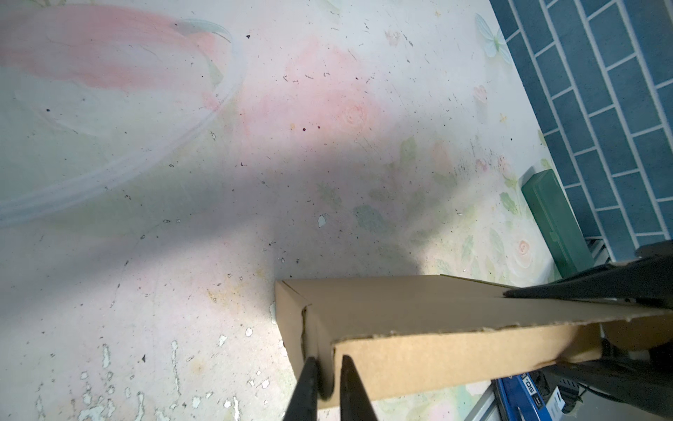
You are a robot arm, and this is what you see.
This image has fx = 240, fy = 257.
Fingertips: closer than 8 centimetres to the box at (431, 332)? yes
